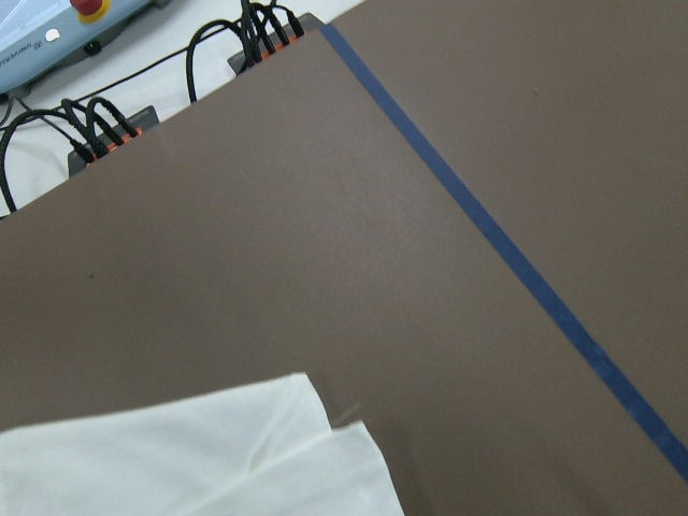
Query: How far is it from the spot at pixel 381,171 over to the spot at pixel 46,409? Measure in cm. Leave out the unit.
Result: 23.8
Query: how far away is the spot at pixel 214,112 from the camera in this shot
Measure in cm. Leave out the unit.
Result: 34.3
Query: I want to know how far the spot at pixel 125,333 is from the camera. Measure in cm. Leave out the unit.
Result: 29.2
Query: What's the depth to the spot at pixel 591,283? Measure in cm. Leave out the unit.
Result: 25.5
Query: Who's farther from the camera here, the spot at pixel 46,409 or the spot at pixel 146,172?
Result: spot at pixel 146,172
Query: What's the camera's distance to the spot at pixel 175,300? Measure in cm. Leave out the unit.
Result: 29.4
